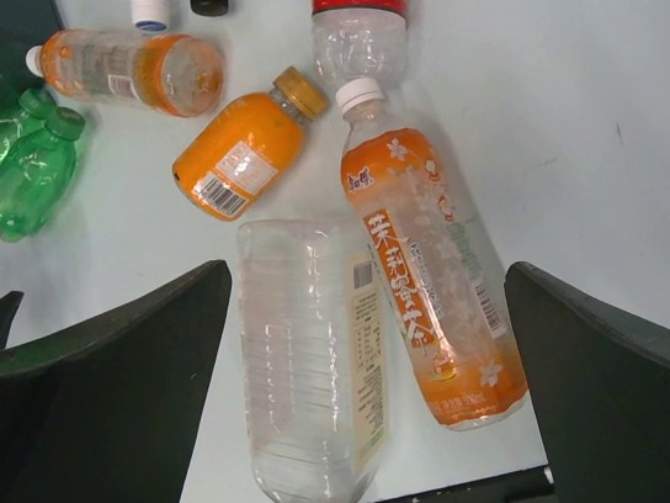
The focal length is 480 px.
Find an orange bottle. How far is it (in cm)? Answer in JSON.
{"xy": [254, 141], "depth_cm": 32.9}
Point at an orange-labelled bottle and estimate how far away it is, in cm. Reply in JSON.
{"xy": [165, 73], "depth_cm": 35.8}
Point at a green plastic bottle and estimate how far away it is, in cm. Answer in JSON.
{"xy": [37, 169], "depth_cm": 46.5}
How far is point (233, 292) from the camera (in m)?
0.42
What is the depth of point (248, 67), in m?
0.40
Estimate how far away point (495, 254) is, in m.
0.32
